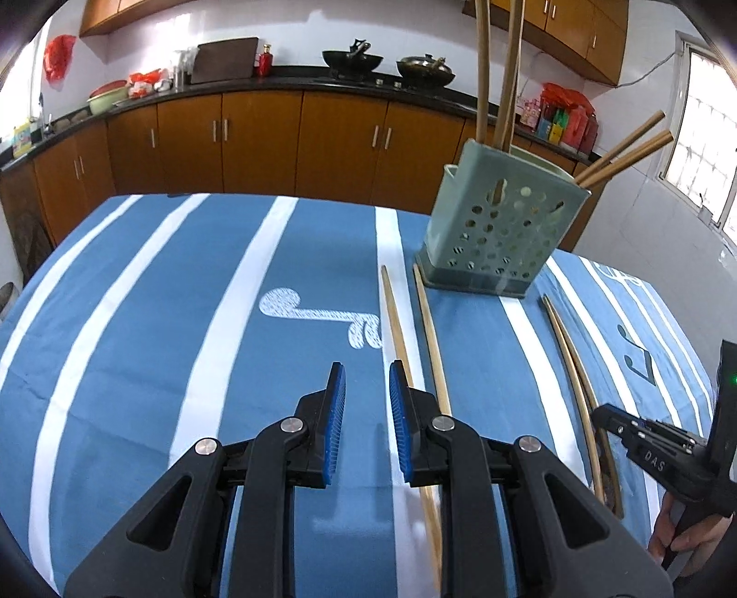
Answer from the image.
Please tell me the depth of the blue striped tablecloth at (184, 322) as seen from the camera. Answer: approximately 18.7 cm
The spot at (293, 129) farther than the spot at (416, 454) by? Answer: approximately 101.9 cm
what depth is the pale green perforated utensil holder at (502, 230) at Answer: approximately 22.7 cm
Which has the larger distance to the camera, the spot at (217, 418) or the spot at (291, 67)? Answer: the spot at (291, 67)
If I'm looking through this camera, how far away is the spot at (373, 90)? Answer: approximately 99.4 cm
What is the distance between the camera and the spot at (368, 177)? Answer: approximately 129.8 cm
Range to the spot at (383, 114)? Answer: approximately 107.8 cm
